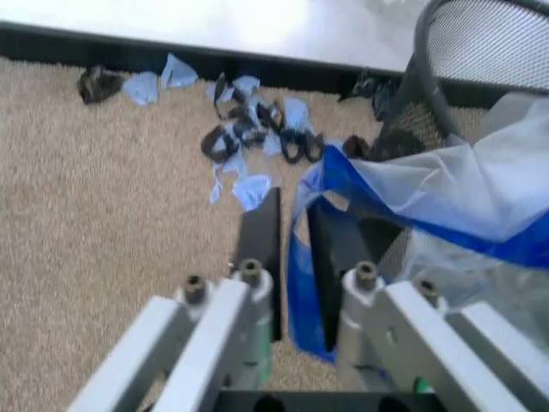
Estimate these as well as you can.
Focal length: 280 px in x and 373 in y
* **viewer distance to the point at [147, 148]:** 43.5 cm
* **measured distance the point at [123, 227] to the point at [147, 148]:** 10.5 cm
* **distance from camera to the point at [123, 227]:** 38.0 cm
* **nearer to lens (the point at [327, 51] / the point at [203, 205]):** the point at [203, 205]
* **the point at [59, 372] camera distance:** 30.2 cm
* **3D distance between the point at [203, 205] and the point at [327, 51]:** 30.1 cm
